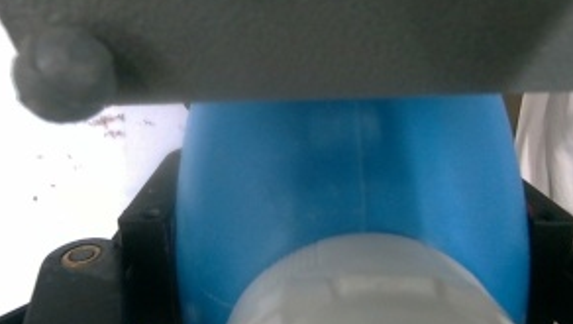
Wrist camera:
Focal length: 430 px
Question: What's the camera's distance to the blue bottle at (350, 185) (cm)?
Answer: 6.7 centimeters

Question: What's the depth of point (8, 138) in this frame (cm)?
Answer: 31.2 centimeters

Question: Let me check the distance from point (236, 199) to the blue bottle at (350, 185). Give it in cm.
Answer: 1.9 centimeters

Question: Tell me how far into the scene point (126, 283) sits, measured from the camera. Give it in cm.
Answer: 6.9 centimeters

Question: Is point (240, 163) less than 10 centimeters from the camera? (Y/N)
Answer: Y

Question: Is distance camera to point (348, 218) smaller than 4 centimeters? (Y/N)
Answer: N

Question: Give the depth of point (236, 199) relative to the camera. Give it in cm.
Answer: 7.0 centimeters

